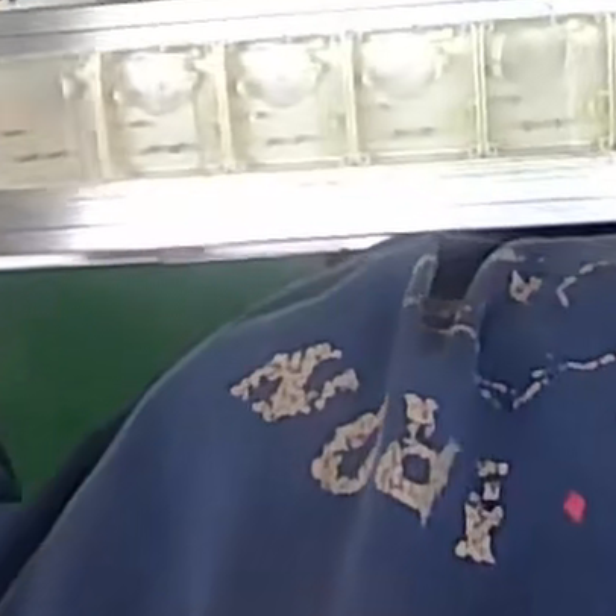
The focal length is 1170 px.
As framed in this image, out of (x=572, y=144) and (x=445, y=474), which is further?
(x=572, y=144)

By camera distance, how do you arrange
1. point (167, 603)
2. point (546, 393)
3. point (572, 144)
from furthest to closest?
point (572, 144), point (546, 393), point (167, 603)

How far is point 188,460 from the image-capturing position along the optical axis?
1.027 feet

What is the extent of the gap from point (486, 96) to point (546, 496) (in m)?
0.209

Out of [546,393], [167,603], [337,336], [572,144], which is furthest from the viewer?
[572,144]

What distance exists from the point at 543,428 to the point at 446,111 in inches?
7.72

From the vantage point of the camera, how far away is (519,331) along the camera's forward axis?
33.4 cm

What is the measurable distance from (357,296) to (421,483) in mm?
93

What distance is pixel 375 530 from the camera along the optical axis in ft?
0.930

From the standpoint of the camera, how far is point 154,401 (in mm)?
335

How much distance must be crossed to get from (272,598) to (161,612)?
1.02 inches

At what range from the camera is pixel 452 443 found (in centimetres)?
29.8

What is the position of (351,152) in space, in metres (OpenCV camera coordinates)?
(0.017, -0.061, 0.457)

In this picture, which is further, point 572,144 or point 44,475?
point 572,144

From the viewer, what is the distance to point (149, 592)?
0.915ft

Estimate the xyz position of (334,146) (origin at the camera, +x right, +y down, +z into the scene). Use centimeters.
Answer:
(1.1, -6.5, 46.7)

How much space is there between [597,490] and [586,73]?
223 millimetres

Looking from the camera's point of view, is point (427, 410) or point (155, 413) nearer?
point (427, 410)

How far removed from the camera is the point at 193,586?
0.914 ft

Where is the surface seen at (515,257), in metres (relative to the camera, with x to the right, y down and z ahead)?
(0.067, -0.017, 0.378)

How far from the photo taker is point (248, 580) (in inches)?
10.96

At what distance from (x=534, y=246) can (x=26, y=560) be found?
190 millimetres

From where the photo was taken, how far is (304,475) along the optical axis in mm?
304
